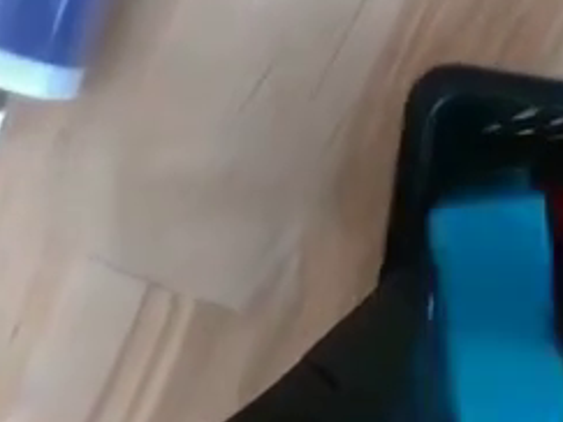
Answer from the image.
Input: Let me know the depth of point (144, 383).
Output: Approximately 180 mm.
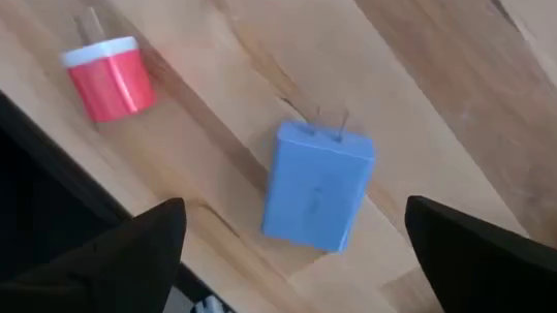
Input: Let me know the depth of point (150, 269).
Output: Approximately 81 mm.
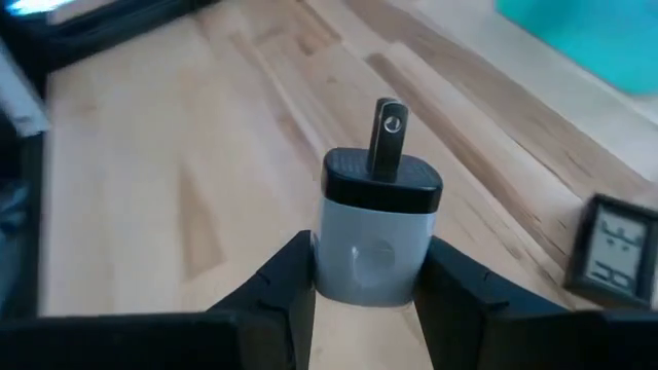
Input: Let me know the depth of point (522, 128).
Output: Approximately 254 mm.
